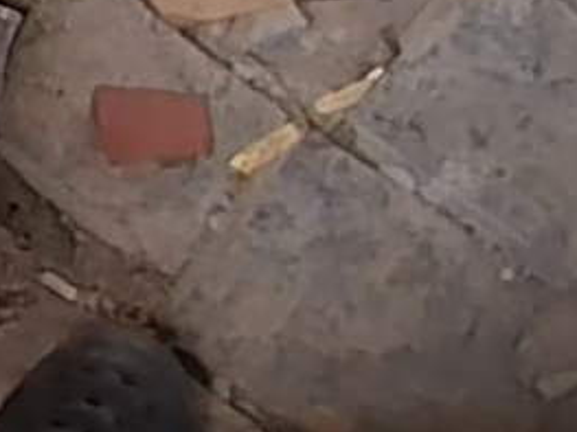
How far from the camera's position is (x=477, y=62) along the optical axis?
97.0 centimetres

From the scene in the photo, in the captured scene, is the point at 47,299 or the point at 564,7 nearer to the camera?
the point at 47,299

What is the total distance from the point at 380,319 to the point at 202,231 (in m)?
0.13

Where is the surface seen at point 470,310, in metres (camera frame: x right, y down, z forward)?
(0.115, 0.059, 0.889)

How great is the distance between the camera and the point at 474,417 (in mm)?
858

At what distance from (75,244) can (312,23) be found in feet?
0.85

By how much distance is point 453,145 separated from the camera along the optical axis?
0.93 metres

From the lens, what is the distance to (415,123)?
936 mm

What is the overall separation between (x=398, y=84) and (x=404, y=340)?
189 millimetres

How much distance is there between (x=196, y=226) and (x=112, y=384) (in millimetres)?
167

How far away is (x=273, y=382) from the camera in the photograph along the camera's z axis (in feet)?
2.79

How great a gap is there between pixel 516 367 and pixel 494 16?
0.26 m

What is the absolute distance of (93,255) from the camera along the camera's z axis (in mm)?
874

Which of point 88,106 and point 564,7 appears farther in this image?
point 564,7

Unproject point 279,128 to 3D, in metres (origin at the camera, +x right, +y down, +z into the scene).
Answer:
(-0.006, -0.060, 0.928)

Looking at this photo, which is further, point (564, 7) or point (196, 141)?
point (564, 7)

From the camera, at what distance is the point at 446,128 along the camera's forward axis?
0.94 metres

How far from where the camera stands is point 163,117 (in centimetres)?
88.9

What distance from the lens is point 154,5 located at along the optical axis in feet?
3.07

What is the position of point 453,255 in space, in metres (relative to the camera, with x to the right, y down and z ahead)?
(0.105, 0.025, 0.901)

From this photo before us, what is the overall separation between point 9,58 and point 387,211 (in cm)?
27.2
